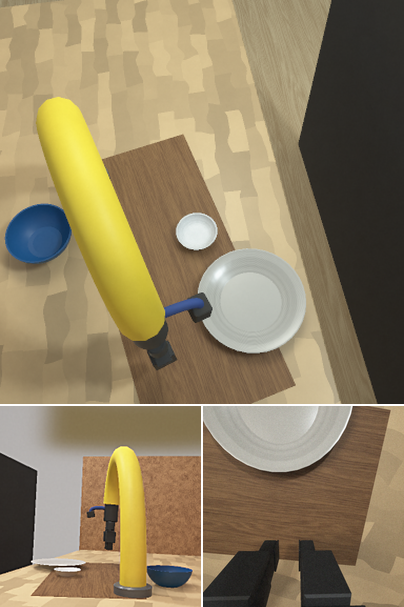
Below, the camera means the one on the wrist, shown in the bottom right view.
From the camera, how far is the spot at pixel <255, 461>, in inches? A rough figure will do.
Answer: 6 in from the camera.
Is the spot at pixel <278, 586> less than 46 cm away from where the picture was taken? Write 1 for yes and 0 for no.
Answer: 1
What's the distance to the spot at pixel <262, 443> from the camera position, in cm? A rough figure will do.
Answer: About 16 cm from the camera.
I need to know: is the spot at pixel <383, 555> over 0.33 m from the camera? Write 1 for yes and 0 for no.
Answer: 0
